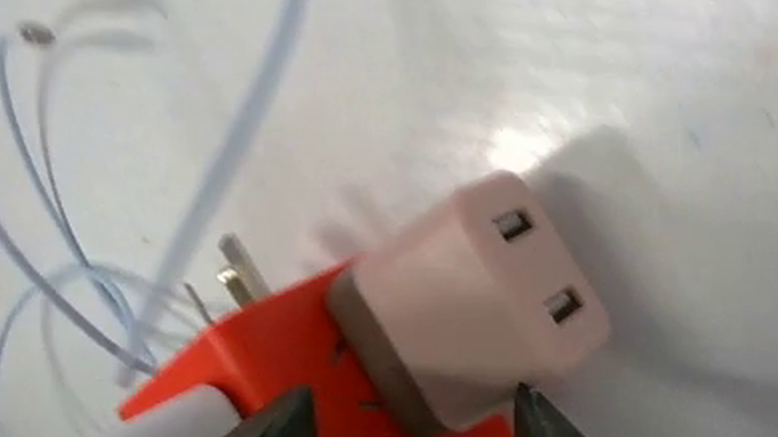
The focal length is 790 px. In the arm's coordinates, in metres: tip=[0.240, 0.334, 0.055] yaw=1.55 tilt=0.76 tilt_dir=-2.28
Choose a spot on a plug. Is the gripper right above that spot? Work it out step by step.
Plug: pixel (473, 306)
Spot straight below the gripper: (437, 390)
Error right in the image ≈ 0.009 m
Error up in the image ≈ 0.020 m
Image right, in the arm's axes = (cos(yaw), sin(yaw)) = (cos(1.55), sin(1.55)) = (0.021, 1.000)
Image up, in the arm's axes = (-sin(yaw), cos(yaw)) = (-1.000, 0.021)
Move = error right * image right + error up * image up = 0.009 * (0.021, 1.000) + 0.020 * (-1.000, 0.021) = (-0.020, 0.009) m
New position = tip + move = (0.240, 0.334) + (-0.020, 0.009) = (0.220, 0.343) m
Distance to move = sqrt((-0.020)^2 + 0.009^2) = 0.022 m
Lined up (within 0.02 m)? 0.022 >= 0.02, so no
